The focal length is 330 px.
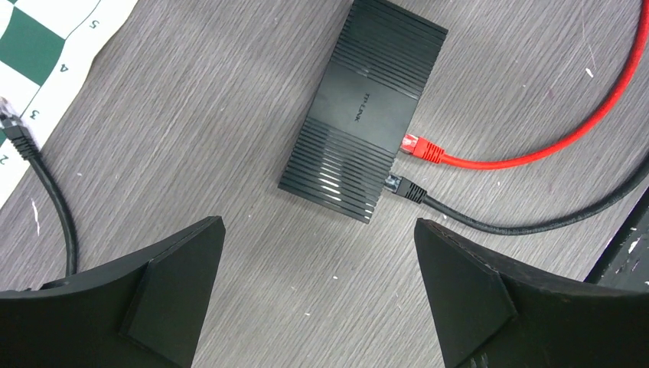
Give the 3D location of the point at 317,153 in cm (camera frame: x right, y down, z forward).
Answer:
(-0.5, -2.0, 21.4)

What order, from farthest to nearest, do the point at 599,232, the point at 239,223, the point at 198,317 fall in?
the point at 599,232 → the point at 239,223 → the point at 198,317

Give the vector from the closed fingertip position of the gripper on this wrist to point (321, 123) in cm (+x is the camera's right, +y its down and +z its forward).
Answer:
(0.2, -5.8, 6.5)

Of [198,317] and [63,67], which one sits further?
[63,67]

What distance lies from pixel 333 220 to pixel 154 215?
0.127 meters

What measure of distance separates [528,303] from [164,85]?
0.241 metres

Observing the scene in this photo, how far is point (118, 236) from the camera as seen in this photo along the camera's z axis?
232mm

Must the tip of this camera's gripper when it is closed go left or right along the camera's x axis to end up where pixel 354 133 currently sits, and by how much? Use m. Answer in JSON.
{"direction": "right", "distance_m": 0.023}

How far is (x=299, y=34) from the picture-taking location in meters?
0.234

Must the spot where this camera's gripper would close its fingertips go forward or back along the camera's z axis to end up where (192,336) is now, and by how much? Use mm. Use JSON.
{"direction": "back", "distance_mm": 33}

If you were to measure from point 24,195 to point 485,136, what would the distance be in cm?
33.3

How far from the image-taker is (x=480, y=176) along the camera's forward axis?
0.827 feet

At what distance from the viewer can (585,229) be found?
0.262 m

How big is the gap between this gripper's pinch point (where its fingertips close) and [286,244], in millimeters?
100

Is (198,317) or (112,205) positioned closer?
(198,317)

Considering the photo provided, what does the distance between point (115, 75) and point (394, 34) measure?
0.627 ft

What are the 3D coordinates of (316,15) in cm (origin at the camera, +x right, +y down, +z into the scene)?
(-0.6, -12.0, 23.5)

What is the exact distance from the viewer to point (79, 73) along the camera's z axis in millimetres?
222

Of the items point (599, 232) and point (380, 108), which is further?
point (599, 232)

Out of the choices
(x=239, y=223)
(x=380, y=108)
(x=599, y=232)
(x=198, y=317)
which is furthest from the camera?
(x=599, y=232)

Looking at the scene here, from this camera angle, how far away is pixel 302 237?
0.243 m

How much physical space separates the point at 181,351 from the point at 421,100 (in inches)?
8.50

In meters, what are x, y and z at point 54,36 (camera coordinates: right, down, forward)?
(-0.180, -0.099, 0.219)

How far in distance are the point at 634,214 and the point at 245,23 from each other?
338 millimetres

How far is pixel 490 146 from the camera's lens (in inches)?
9.89

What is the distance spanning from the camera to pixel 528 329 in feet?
0.221

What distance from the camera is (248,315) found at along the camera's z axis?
244 millimetres
